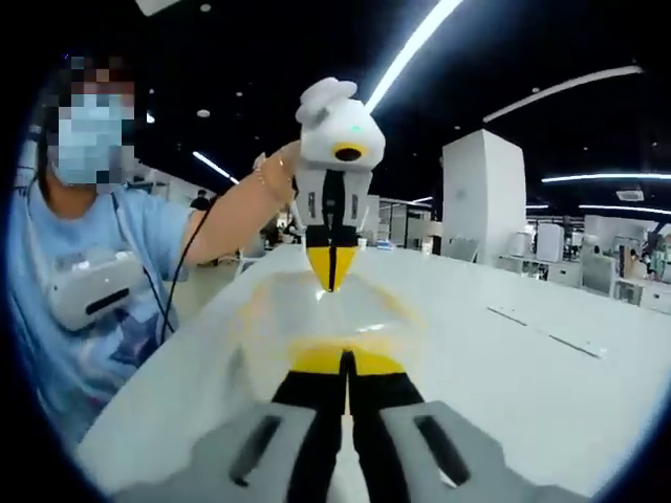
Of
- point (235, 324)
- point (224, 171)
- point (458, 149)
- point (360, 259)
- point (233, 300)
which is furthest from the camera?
point (224, 171)

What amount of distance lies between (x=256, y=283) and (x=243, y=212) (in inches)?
11.27

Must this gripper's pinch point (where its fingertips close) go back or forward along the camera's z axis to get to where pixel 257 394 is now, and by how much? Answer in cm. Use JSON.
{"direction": "forward", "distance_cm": 2.4}

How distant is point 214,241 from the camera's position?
0.32 meters

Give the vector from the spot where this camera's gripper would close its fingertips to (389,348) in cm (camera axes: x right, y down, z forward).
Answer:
(4.1, 6.3, 13.0)

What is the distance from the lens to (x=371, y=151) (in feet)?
0.57

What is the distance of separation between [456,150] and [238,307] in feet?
12.41

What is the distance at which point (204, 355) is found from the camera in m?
0.19

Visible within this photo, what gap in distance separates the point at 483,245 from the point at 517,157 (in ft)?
5.77

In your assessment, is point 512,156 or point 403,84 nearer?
point 403,84

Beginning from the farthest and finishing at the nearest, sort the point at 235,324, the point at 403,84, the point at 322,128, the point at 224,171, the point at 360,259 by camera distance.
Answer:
the point at 224,171 > the point at 403,84 > the point at 360,259 > the point at 235,324 > the point at 322,128

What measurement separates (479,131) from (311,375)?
357.7 centimetres

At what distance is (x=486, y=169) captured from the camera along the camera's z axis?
2.43 m

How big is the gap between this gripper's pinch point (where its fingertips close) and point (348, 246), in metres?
0.12

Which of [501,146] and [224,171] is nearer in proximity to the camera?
[501,146]

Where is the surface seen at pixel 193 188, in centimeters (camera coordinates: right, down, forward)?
(-422.8, -182.1, 475.3)

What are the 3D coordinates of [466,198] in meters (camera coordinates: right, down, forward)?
(1.766, -0.841, 2.905)

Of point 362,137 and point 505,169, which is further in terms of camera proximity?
point 505,169

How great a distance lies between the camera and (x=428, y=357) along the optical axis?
0.23m

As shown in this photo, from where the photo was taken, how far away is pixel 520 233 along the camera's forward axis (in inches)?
80.35

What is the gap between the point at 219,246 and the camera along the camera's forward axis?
0.33m

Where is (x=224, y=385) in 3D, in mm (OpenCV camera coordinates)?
(-114, 120, 154)

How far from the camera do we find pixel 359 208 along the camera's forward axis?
22.6cm

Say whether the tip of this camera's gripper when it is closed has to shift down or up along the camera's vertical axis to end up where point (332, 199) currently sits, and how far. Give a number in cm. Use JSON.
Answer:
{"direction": "up", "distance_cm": 11.2}

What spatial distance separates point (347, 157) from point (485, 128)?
368.7cm

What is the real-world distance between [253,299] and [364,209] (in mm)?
306

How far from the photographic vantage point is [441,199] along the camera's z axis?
145.62 inches
